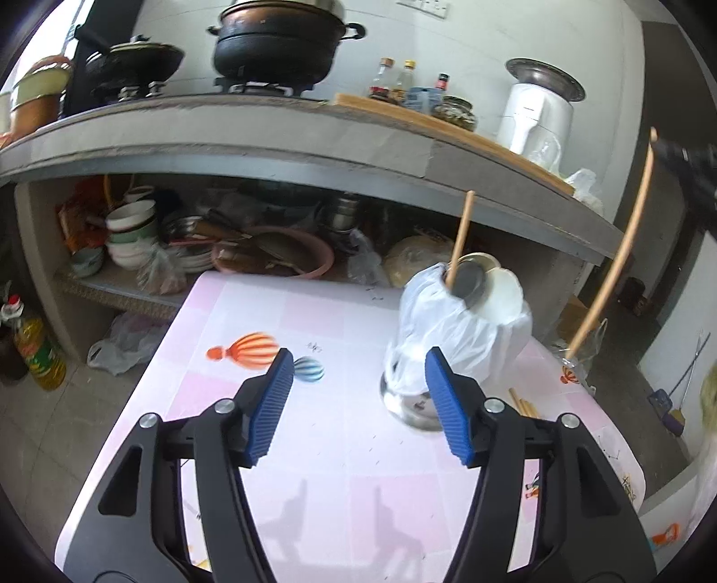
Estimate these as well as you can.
The scene depth at the holder at (453, 332) is 8.8 in.
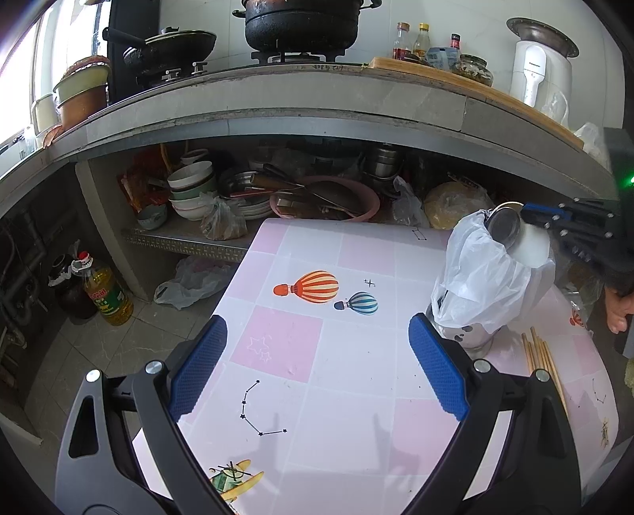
The scene depth at the white plastic bag at (481, 283) is 7.9 in.
